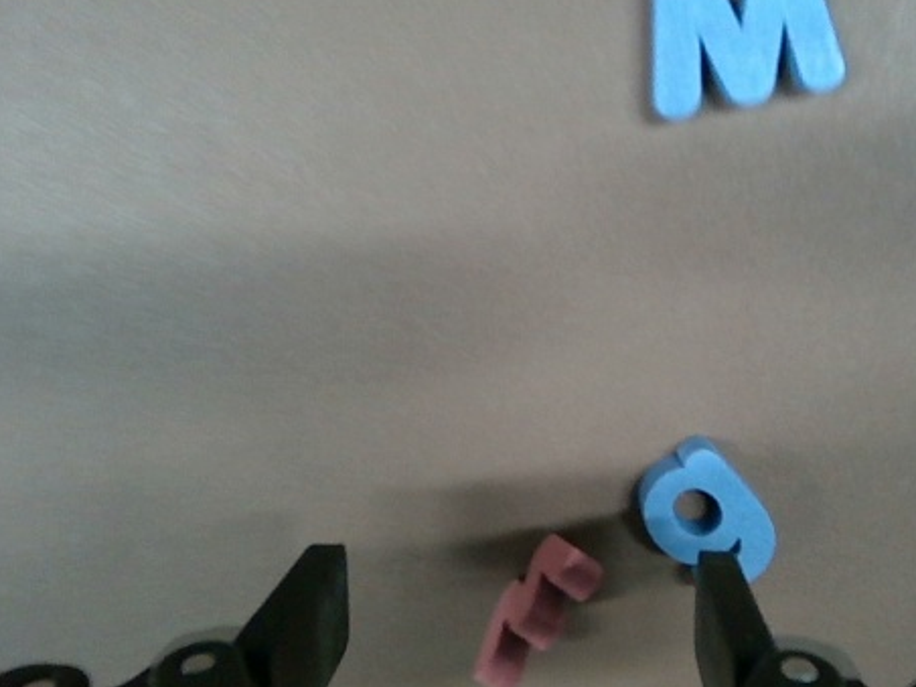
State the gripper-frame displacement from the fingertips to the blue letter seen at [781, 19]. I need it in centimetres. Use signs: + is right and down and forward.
(5.2, -11.9, 0.1)
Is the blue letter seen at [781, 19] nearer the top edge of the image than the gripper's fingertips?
yes
